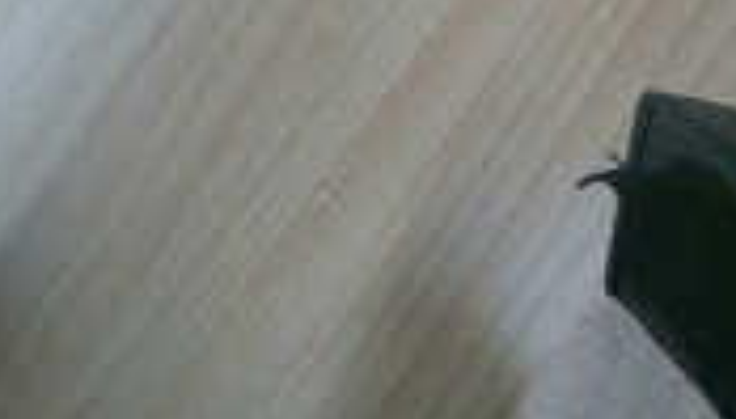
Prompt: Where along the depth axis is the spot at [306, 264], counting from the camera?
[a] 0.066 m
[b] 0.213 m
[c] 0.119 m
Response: [c] 0.119 m

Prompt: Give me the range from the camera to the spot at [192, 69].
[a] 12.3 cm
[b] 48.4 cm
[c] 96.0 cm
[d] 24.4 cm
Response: [a] 12.3 cm

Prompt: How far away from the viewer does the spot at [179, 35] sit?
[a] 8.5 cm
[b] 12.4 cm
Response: [b] 12.4 cm

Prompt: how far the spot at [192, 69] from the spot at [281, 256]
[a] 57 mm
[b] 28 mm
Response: [b] 28 mm

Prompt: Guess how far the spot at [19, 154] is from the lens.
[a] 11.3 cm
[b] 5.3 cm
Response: [a] 11.3 cm

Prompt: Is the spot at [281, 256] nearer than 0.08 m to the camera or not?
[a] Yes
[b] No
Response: [b] No

